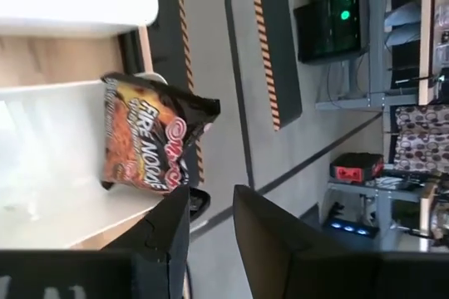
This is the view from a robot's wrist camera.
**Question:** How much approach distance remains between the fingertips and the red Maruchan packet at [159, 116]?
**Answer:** 5.6 inches

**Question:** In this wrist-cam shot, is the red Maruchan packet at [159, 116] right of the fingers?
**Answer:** no

